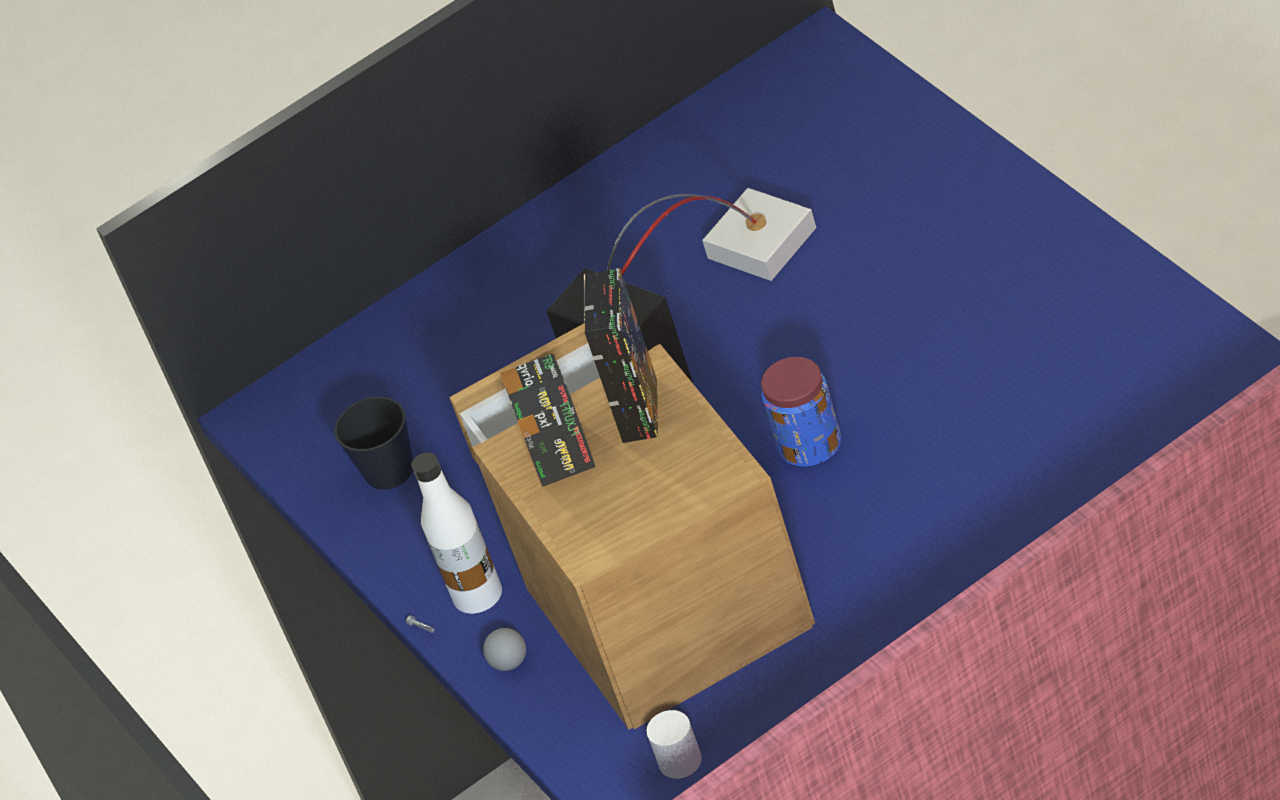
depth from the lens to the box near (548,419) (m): 4.17
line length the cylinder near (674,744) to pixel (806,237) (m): 0.83
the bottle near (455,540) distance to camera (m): 4.38
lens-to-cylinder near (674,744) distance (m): 4.20
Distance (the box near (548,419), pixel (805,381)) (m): 0.40
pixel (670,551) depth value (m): 4.16
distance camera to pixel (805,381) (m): 4.44
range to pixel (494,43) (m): 4.76
